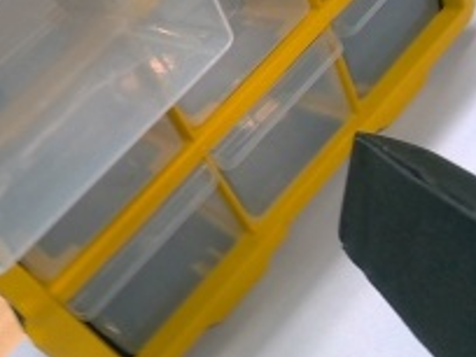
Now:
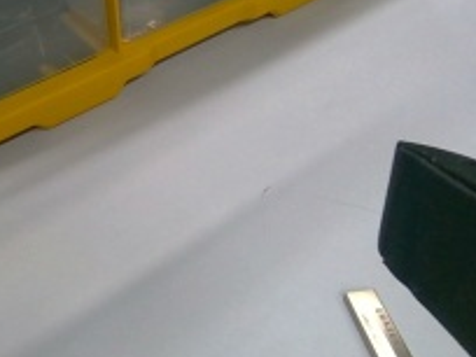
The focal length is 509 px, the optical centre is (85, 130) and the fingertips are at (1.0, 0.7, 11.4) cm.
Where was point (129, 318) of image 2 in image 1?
out of view
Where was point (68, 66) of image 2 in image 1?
[217, 260]
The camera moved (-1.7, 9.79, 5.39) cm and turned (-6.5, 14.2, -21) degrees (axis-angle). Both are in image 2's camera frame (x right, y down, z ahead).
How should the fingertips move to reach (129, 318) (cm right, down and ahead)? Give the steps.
Match in image 1: out of view, so can't triangulate
Depth by eye ≈ 21.3 cm
Right of the camera = (x - centre x) × depth / focal length = (129 - 85) × 21.3 / 509 = 1.8 cm
Down from the camera = (y - centre y) × depth / focal length = (318 - 130) × 21.3 / 509 = 7.9 cm
From the fingertips = (right, down, depth) - fingertips = (1.8, 7.9, 21.3) - (1.0, 0.7, 11.4) = (0.8, 7.2, 9.9) cm
Between the fingers? no
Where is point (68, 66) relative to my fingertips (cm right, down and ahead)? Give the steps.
Match in image 1: (217, 260)
Lens distortion: small
With the camera's turn undone = (217, 260) rotated by (6.5, -14.2, 21) degrees = (47, 213)
Disparity in y = 213 - 66 = 147 px
Pixels from centre = 213 - 130 = 83 px
Depth = (focal length × move down - pixels from centre × move ahead) / disparity = (509 × 9.79 - 83 × 5.39) / 147 = (4983.11 - 447.37) / 147 = 4535.74 / 147 = 30.9 cm
Right of the camera = (x - centre x) × depth / focal length = (68 - 85) × 30.9 / 509 = -1.0 cm
Down from the camera = (y - centre y) × depth / focal length = (66 - 130) × 30.9 / 509 = -3.9 cm
From the fingertips = (right, down, depth) - fingertips = (-1.0, -3.9, 30.9) - (1.0, 0.7, 11.4) = (-2.0, -4.6, 19.5) cm
Between the fingers? no
